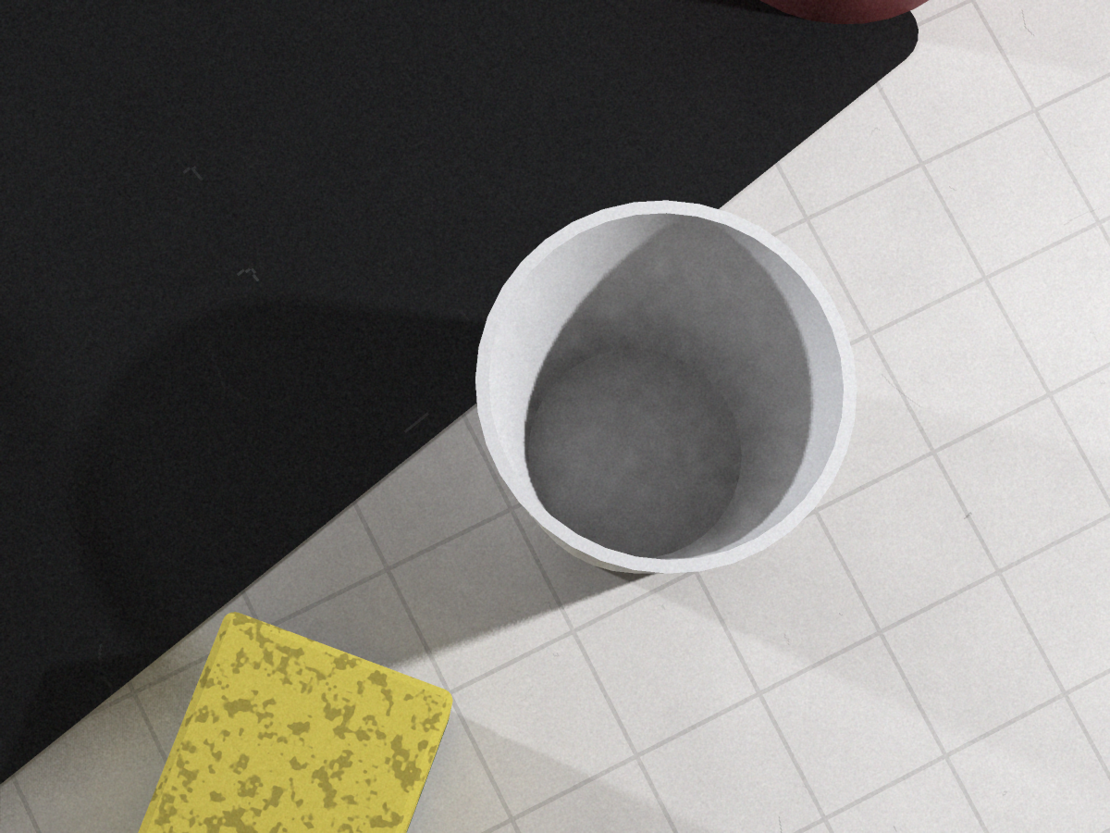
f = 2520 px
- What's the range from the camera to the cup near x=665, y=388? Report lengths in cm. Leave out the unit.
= 63.8
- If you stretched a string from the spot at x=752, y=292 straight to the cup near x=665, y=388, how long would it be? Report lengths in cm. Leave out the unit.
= 5.5
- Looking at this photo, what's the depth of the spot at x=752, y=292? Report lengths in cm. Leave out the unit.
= 59.1
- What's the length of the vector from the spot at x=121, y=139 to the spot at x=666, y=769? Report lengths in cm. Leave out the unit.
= 21.2
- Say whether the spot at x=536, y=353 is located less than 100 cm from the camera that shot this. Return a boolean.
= true
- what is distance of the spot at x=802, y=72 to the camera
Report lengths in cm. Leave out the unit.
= 66.4
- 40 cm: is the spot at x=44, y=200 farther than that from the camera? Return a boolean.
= true
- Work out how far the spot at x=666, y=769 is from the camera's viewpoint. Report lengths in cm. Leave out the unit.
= 62.1
